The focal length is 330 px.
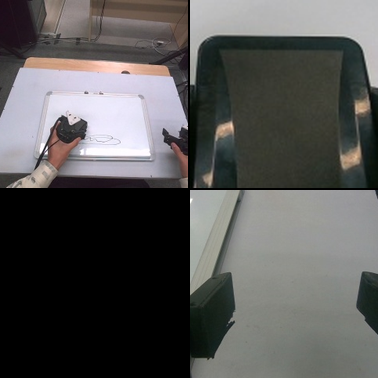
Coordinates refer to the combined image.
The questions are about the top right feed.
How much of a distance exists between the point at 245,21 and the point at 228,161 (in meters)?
0.084

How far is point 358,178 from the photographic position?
8.3 cm

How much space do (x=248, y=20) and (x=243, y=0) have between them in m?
0.012

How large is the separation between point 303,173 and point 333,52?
0.127 ft

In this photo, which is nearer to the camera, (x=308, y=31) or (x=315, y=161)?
(x=315, y=161)

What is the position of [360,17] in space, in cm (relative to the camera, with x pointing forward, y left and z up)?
(16.0, -3.5, 3.5)

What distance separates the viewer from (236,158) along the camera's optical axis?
80 millimetres

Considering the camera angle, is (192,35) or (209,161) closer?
(209,161)

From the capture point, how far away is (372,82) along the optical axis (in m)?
0.142

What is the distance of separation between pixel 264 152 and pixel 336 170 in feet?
0.059

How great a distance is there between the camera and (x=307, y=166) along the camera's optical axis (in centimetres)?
8.2

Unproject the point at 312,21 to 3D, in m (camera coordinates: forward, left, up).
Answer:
(0.154, -0.012, 0.033)

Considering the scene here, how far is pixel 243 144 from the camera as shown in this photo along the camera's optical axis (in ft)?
0.270

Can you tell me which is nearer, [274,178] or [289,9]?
[274,178]

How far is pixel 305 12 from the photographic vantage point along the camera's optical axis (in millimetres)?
156

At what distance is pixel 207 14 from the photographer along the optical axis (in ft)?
0.481

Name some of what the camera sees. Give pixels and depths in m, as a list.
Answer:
- black eraser (280, 99): 0.090 m

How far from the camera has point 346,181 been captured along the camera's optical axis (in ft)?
0.268
